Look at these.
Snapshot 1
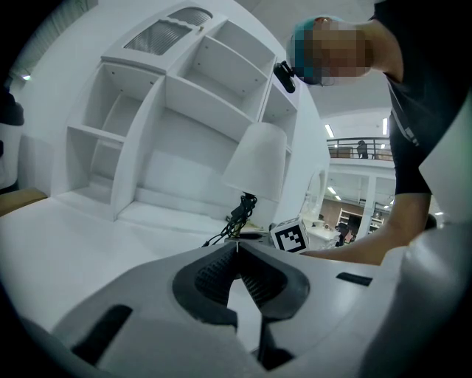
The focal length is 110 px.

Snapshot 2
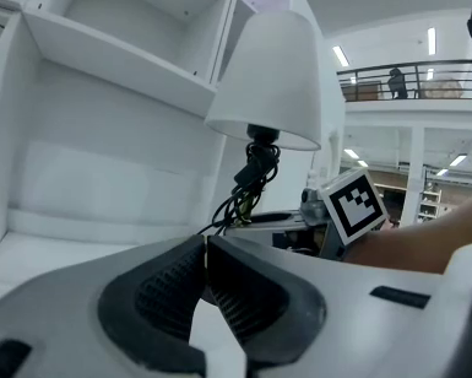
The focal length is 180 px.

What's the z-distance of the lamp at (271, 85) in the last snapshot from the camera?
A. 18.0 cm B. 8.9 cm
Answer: A
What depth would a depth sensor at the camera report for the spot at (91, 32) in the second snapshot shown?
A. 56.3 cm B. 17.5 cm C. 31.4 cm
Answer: B
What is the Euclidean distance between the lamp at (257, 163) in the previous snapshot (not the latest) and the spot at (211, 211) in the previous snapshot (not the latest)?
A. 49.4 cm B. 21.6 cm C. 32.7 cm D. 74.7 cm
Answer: A
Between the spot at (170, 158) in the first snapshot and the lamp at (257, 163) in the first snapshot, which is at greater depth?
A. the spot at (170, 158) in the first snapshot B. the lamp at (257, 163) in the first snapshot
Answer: A
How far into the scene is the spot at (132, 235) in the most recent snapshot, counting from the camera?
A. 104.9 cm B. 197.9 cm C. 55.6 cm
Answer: C
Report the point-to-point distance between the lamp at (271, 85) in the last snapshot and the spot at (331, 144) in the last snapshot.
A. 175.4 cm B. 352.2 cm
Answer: A
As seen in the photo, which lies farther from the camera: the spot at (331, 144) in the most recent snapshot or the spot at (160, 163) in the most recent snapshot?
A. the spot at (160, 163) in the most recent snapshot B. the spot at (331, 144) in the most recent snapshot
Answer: B
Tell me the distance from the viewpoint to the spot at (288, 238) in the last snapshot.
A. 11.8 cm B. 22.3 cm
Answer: B
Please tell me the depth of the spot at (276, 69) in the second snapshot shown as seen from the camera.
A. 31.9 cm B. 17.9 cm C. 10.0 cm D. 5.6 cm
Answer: B
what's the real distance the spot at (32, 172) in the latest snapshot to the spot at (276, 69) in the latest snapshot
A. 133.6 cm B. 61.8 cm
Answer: B
